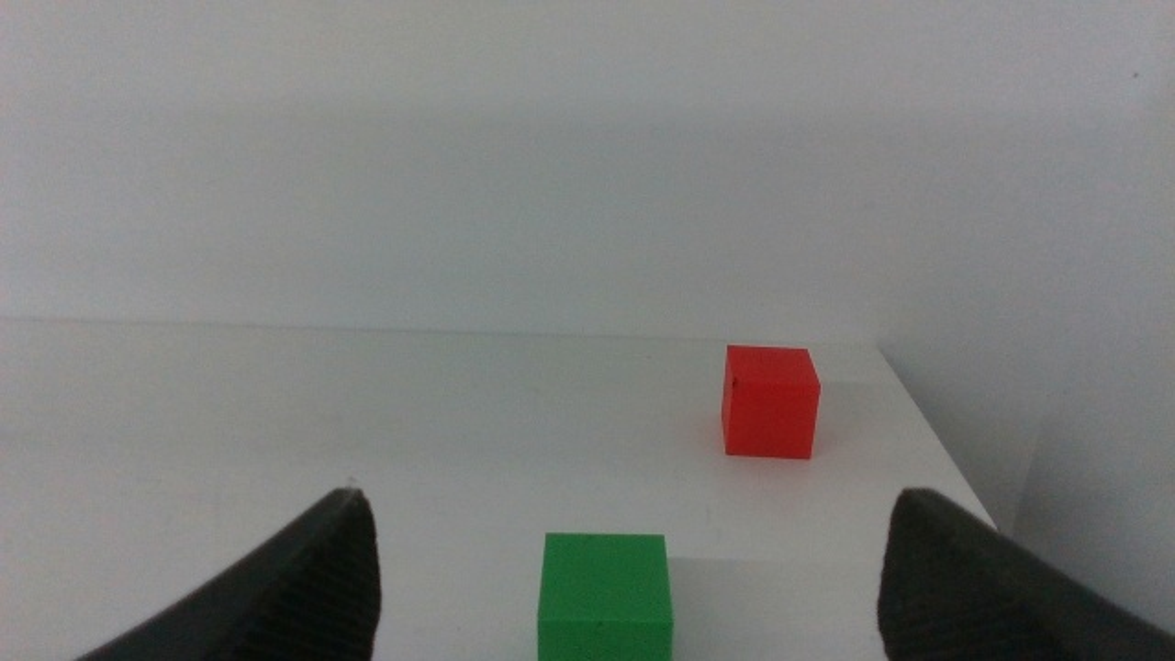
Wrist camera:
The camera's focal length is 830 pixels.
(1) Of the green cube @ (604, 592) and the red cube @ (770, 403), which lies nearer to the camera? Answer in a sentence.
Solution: In the comparison between the green cube @ (604, 592) and the red cube @ (770, 403), the closer to the camera is the green cube.
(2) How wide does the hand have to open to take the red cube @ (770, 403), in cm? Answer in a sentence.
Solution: The span of the red cube @ (770, 403) from edge to edge is 5.4 cm.
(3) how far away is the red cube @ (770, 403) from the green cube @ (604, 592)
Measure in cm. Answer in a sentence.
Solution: The vector from the green cube @ (604, 592) to the red cube @ (770, 403) has a length of 20.3 cm.
